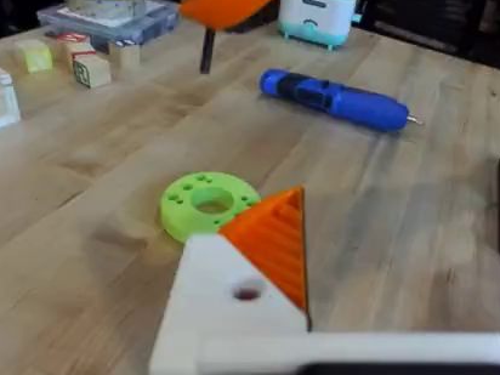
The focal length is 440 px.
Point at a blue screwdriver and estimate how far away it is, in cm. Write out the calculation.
Position in the image: (373, 109)
Edges: (335, 117), (345, 87)
Apparent size = sqrt((345 - 335)^2 + (117 - 87)^2) = 32 px
True size ≈ 4.1 cm
Distance from the camera = focal length * true size / apparent size = 440 * 4.1 / 32 = 56.4 cm
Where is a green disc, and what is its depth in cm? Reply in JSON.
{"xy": [208, 195], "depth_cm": 41.1}
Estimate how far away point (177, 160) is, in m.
0.465
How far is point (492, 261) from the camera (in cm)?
42.4
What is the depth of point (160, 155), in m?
0.466
